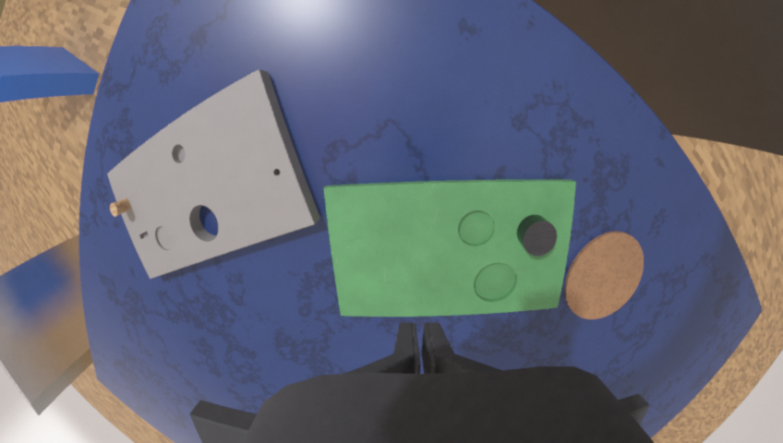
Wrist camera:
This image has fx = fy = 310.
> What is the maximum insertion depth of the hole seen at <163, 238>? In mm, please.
3 mm
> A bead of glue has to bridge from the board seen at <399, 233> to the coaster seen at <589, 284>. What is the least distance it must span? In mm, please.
7 mm
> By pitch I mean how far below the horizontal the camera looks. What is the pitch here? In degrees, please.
72 degrees
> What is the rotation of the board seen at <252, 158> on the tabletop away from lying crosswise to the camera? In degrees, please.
18 degrees
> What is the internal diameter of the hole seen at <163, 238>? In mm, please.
25 mm
